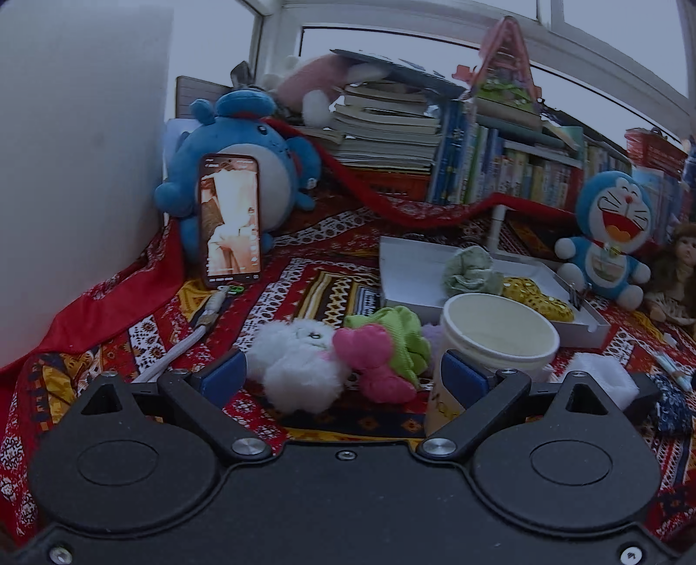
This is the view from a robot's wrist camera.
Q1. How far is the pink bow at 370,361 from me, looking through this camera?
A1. 0.212 m

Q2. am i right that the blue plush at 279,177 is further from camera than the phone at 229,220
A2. yes

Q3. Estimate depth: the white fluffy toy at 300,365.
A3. 0.213 m

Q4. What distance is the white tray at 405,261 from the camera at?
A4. 0.507 m

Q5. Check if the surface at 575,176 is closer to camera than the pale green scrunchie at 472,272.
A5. no

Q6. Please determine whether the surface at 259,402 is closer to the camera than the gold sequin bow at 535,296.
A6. yes

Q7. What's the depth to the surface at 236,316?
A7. 0.318 m

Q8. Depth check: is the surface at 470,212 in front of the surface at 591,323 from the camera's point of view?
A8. no

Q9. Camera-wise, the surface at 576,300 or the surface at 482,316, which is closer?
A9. the surface at 482,316

